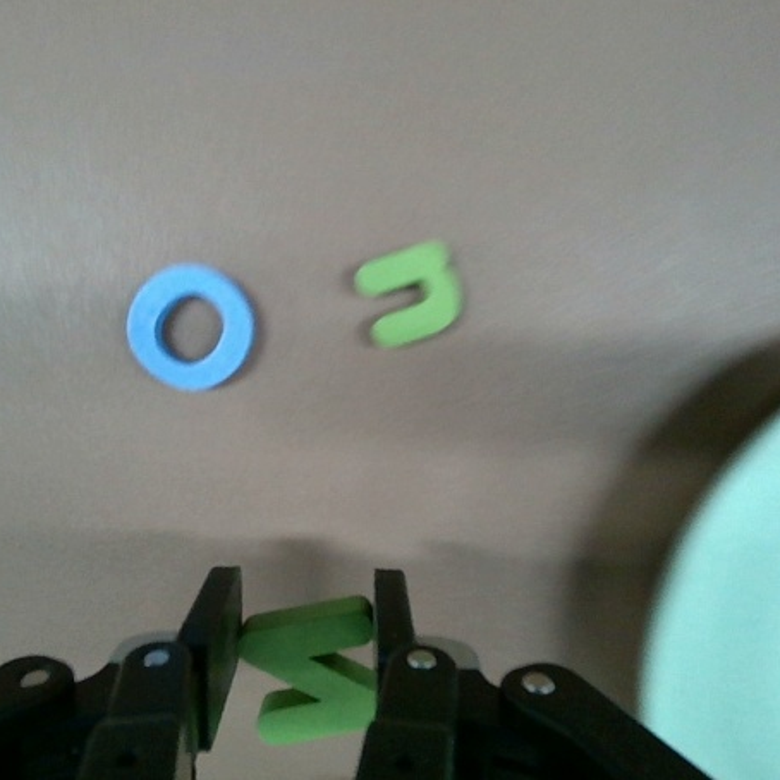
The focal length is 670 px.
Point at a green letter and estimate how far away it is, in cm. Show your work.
Position in the image: (308, 670)
Edge pixels: (300, 607), (324, 735)
Apparent size = sqrt((324 - 300)**2 + (735 - 607)**2) = 130 px
Real size ~ 3.2 cm
Distance = focal length * real size / apparent size = 670 * 3.2 / 130 = 16.5 cm
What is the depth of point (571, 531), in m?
0.185
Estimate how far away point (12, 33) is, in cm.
17.2
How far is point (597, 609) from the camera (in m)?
0.187
